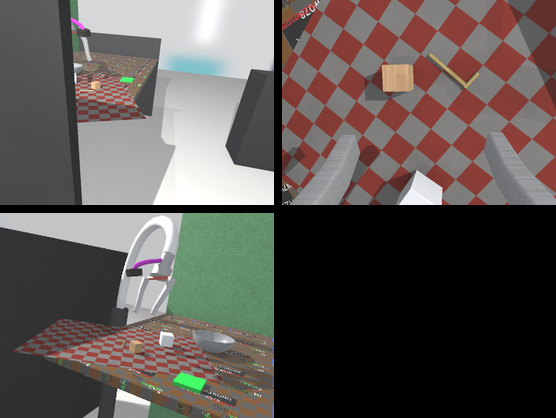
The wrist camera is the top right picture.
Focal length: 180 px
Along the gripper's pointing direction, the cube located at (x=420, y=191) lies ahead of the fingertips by 31 mm.
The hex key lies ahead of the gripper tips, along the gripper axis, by 110 mm.
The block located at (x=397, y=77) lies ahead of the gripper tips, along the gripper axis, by 95 mm.
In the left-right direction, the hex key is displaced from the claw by 37 mm right.
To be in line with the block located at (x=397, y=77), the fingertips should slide 24 mm left.
